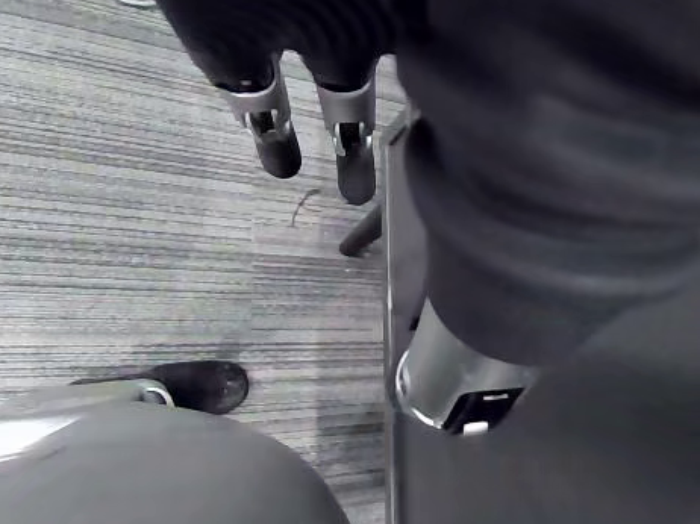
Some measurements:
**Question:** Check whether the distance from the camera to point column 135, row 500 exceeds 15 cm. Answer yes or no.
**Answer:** no

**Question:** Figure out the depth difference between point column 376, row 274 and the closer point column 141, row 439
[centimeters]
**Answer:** 52.8 cm

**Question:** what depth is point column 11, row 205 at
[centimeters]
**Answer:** 55.1 cm

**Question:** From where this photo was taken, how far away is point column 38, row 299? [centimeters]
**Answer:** 54.5 cm

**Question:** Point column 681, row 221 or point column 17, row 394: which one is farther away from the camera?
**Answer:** point column 17, row 394

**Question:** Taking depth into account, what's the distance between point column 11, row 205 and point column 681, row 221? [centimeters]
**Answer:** 64.4 cm

